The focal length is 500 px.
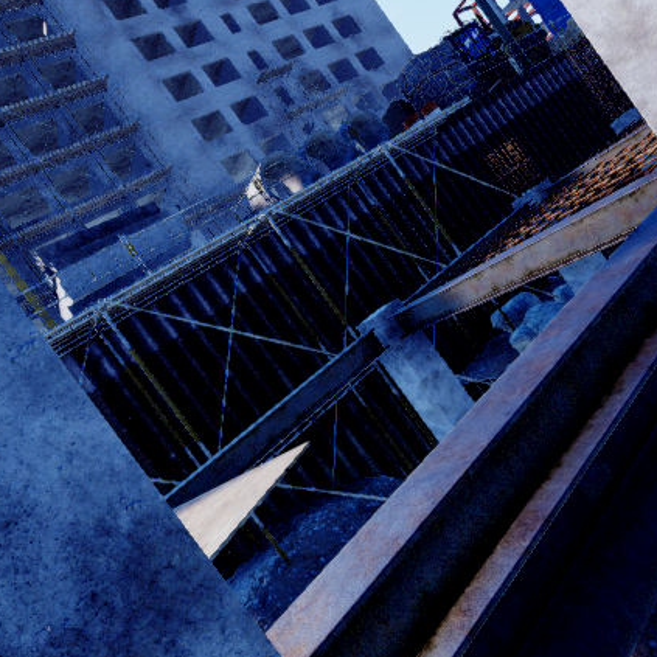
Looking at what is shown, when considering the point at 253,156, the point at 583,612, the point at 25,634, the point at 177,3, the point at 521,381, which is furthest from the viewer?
the point at 177,3

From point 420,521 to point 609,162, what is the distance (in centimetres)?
876

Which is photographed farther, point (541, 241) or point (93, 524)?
point (541, 241)

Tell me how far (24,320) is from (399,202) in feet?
47.3

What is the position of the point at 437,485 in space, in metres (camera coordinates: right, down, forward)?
(0.39, 0.57, 1.83)

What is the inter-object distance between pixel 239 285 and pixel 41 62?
117 feet

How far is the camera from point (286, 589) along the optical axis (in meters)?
8.51

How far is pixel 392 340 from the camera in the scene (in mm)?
7789

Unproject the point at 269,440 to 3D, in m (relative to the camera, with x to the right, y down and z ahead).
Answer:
(-0.82, 1.54, 6.79)

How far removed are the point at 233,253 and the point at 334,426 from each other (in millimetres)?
4751

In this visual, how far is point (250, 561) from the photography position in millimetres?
10010

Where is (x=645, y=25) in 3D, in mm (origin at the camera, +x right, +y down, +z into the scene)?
(2234, -2146, 3663)

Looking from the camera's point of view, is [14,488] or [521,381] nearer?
[14,488]

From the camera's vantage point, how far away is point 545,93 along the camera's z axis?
19.4 metres

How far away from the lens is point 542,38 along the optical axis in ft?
79.5

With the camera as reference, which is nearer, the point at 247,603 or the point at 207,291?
the point at 247,603

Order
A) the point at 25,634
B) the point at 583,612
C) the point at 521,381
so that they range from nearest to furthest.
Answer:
1. the point at 25,634
2. the point at 521,381
3. the point at 583,612

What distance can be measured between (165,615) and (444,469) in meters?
1.12

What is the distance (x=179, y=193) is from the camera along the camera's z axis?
3761 cm

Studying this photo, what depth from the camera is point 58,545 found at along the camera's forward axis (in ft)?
3.58

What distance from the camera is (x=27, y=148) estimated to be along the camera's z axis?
3352 centimetres

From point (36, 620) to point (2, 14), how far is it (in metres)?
47.7

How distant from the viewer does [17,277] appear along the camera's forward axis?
28833mm
